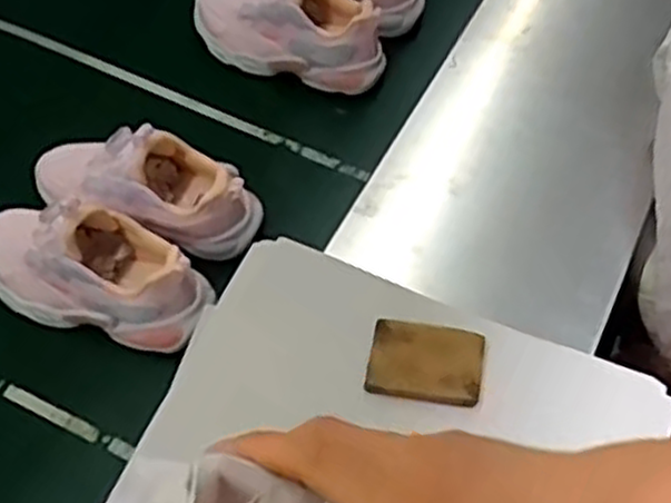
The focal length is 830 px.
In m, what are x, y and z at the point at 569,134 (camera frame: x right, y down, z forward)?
(0.220, -0.111, 0.769)

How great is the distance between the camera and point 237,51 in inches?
32.87

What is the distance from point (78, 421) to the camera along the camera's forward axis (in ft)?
2.163

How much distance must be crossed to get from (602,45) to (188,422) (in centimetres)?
56.6

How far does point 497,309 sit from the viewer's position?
0.660 m

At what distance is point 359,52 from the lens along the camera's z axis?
78.6cm

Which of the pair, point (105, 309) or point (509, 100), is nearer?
point (105, 309)

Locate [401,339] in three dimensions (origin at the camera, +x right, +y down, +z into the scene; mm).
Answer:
(43, 57, 542)

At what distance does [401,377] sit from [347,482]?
23.0 centimetres

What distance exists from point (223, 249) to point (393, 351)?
234 millimetres

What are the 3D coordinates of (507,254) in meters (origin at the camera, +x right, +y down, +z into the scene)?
(0.145, 0.002, 0.689)

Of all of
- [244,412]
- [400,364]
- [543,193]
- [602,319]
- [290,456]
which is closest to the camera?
[290,456]

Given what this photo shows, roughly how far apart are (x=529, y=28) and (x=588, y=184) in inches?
7.66

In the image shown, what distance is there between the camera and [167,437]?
57.9 centimetres

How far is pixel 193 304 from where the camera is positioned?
2.169 feet

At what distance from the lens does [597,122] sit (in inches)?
30.84

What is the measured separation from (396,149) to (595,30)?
279 mm

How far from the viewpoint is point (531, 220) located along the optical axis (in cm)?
71.2

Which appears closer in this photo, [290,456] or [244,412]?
[290,456]

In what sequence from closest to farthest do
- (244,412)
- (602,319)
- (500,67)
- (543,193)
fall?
(244,412) < (602,319) < (543,193) < (500,67)

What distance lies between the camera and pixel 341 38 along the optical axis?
0.771 m

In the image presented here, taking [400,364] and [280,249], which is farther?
[280,249]

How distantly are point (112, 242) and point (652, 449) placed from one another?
47.6cm
